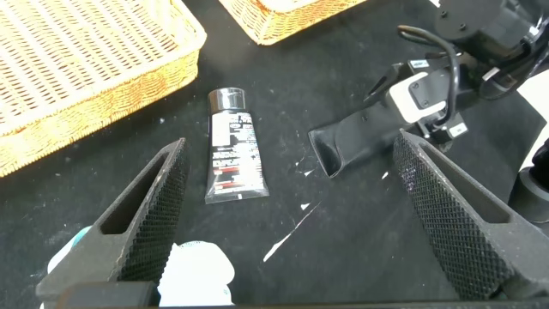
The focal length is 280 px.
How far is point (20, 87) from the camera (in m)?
0.291
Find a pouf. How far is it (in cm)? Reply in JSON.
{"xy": [193, 270], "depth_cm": 21.0}
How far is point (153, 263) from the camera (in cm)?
8.6
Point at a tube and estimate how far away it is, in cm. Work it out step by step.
Pixel: (233, 159)
Endpoints: (221, 88), (237, 200)
Apparent size = sqrt((237 - 221)^2 + (200 - 88)^2) = 113 px
Physical size ≈ 12.9 cm
Distance from the camera = focal length * physical size / apparent size = 280 * 12.9 / 113 = 32.0 cm
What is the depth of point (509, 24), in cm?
23.3
